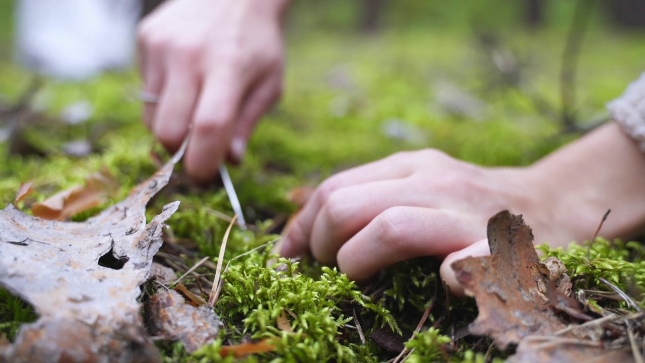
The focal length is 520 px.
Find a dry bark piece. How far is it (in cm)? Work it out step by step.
Pixel: (529, 301)
Edge pixels: (488, 222), (598, 362)
Size in pixels = sqrt((598 - 488)^2 + (362 - 222)^2) = 178 px
Actual size ≈ 7.6 cm
Depth = focal length * actual size / size in pixels = 520 * 7.6 / 178 = 22.2 cm
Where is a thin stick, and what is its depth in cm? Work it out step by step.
Pixel: (220, 263)
Edge pixels: (209, 306), (233, 216)
Size in pixels = sqrt((233 - 209)^2 + (306 - 216)^2) = 93 px
Actual size ≈ 4.7 cm
Depth = focal length * actual size / size in pixels = 520 * 4.7 / 93 = 26.3 cm
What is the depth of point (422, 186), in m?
0.304
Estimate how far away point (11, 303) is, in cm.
23.3
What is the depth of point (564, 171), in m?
0.373
